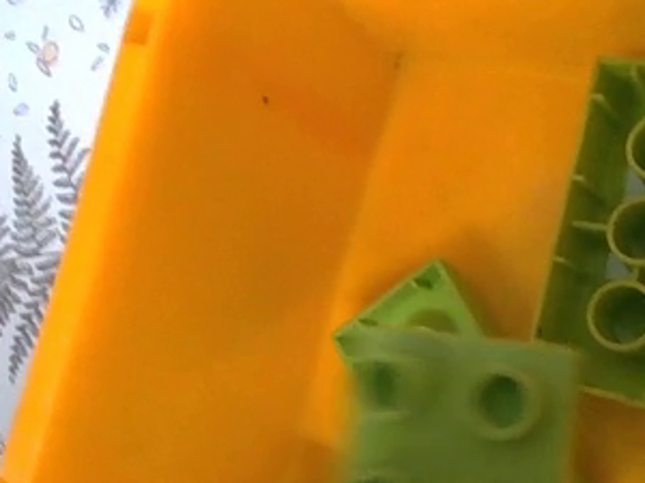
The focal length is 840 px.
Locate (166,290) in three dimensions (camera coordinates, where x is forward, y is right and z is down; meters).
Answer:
(0.162, -0.030, 0.010)

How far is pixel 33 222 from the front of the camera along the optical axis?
0.282m

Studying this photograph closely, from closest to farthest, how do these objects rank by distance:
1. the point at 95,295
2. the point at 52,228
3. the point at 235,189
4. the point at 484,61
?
the point at 95,295 → the point at 235,189 → the point at 484,61 → the point at 52,228

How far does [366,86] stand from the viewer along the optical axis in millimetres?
200

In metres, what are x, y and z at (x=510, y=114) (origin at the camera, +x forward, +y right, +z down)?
(0.193, 0.043, -0.029)

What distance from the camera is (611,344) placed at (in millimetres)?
151

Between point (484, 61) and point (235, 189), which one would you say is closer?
point (235, 189)

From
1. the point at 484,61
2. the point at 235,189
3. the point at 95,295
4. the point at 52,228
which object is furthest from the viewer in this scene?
the point at 52,228

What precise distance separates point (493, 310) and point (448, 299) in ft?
0.046

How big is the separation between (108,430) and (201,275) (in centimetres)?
3.5

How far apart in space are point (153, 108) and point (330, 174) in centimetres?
5.5

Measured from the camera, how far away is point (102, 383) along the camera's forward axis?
0.154 meters

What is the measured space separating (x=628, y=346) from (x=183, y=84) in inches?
3.66

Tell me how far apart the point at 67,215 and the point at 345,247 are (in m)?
0.109

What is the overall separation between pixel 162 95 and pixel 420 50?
7.2cm

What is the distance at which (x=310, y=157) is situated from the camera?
18.9cm

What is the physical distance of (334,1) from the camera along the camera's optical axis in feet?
0.584

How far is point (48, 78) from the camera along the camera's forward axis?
0.292m

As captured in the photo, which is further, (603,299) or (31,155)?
(31,155)

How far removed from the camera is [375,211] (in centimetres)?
20.8

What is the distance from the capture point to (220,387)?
18.0 cm

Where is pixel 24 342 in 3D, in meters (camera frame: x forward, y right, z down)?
(0.273, -0.097, 0.033)

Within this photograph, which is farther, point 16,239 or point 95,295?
point 16,239
